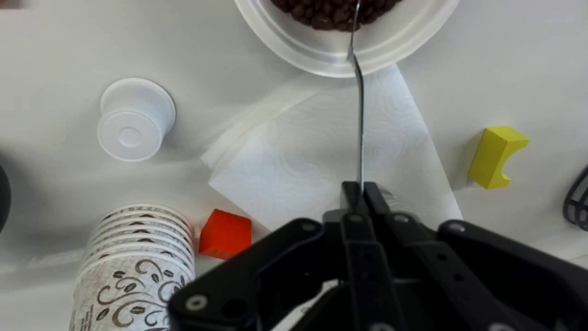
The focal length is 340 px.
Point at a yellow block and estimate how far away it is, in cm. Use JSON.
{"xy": [503, 140], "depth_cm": 33.5}
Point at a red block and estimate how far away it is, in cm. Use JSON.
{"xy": [225, 235], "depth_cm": 31.2}
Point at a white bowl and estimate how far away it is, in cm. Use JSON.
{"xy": [313, 48], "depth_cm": 23.2}
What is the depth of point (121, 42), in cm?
22.5
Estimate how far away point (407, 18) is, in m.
0.249
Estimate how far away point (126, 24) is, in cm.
22.0
